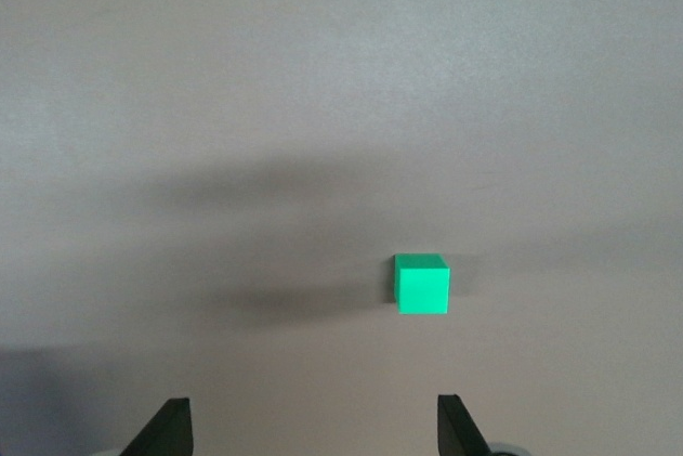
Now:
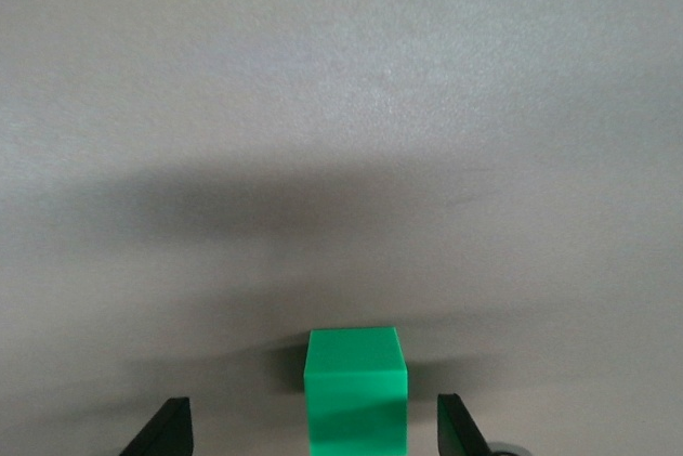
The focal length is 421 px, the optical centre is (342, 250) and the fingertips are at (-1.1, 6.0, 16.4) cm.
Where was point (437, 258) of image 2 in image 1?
[460, 216]
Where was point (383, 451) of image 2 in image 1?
[435, 309]
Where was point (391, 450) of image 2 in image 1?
[439, 309]
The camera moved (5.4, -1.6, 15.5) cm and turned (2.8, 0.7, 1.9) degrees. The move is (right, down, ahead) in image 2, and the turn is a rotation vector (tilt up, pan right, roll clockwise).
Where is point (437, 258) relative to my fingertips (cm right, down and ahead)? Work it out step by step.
In image 1: (460, 216)
Lens distortion: small
With the camera's turn undone = (460, 216) rotated by (-2.8, -0.7, -1.9) degrees = (453, 233)
Shift in y = 233 - 258 = -25 px
Pixels from centre = 233 - 250 = -17 px
Depth = (focal length * move down - pixels from centre * move ahead) / shift = (421 * (-1.6) - (-17) * 15.5) / (-25) = (-673.6 - (-263.5)) / (-25) = -410.1 / (-25) = 16.4 cm
Right of the camera = (x - centre x) * depth / focal length = (437 - 342) * 16.4 / 421 = 3.7 cm
Down from the camera = (y - centre y) * depth / focal length = (258 - 250) * 16.4 / 421 = 0.3 cm
Offset = (right, down, depth) - fingertips = (3.7, 0.3, 16.4) - (-1.1, 6.0, 16.4) = (4.8, -5.7, 0.0) cm
Between the fingers? no
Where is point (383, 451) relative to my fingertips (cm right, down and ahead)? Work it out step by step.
In image 1: (435, 309)
Lens distortion: small
With the camera's turn undone = (435, 309) rotated by (-2.8, -0.7, -1.9) degrees = (433, 327)
Shift in y = 327 - 451 = -124 px
Pixels from centre = 327 - 250 = 77 px
Depth = (focal length * move down - pixels from centre * move ahead) / shift = (421 * (-1.6) - 77 * 15.5) / (-124) = (-673.6 - 1193.5) / (-124) = -1867.1 / (-124) = 15.1 cm
Right of the camera = (x - centre x) * depth / focal length = (383 - 342) * 15.1 / 421 = 1.5 cm
Down from the camera = (y - centre y) * depth / focal length = (451 - 250) * 15.1 / 421 = 7.2 cm
Offset = (right, down, depth) - fingertips = (1.5, 7.2, 15.1) - (-1.1, 6.0, 16.4) = (2.6, 1.2, -1.3) cm
Between the fingers? maybe
